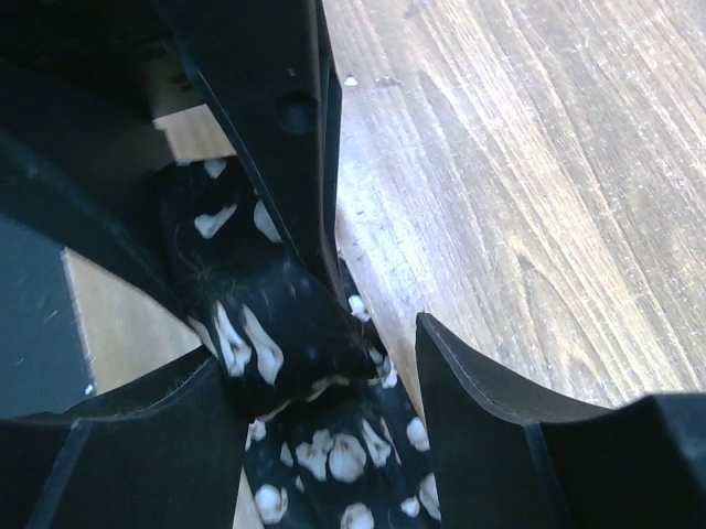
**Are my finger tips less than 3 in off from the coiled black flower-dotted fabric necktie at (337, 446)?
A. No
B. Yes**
B.

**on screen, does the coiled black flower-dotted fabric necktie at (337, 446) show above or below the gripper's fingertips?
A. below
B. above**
A.

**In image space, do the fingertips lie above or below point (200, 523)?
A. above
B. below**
A.

